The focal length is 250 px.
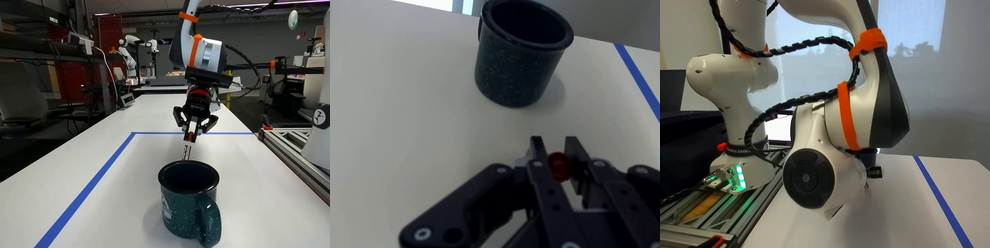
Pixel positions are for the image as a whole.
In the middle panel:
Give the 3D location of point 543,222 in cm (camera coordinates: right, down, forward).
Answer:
(1.5, 3.1, 7.9)

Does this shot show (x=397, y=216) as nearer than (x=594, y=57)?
Yes

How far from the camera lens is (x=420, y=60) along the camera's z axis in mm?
326

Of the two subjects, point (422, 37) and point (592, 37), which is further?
point (592, 37)

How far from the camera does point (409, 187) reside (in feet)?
0.72

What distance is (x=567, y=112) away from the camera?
0.32 m

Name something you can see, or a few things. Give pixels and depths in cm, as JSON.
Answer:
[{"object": "cap", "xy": [560, 167], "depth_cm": 15.0}]

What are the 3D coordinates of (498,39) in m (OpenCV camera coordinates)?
(0.004, -0.077, 0.231)

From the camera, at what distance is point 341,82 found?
277 millimetres

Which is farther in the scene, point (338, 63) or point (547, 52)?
point (338, 63)

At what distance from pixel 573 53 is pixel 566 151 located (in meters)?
0.31

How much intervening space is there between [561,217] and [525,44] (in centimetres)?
17.7

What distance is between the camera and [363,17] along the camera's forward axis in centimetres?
35.6

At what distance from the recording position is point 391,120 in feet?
0.85

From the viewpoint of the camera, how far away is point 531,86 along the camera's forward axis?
0.917 ft

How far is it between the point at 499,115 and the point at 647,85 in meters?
0.28

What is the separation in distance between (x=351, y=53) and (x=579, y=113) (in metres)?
0.29

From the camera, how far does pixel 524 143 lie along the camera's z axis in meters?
0.28
